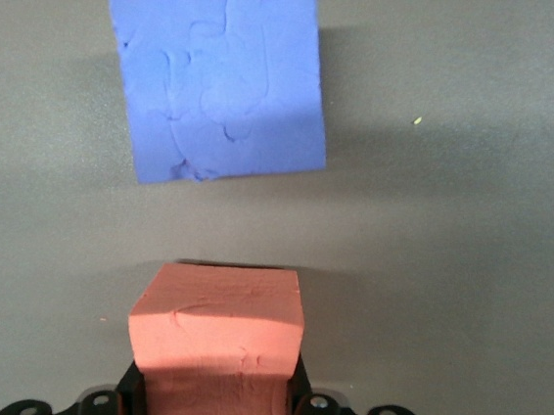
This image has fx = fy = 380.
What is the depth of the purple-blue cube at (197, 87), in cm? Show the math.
Actual span ≈ 6.0 cm
Opposite edges: (124, 92), (320, 80)
Span in the image = sqrt((320 - 124)^2 + (92 - 80)^2) = 196 px
Distance = focal length * actual span / span in the image = 380 * 6.0 / 196 = 11.6 cm
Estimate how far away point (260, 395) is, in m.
0.131
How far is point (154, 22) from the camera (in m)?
0.112
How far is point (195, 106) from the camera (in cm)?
11.7
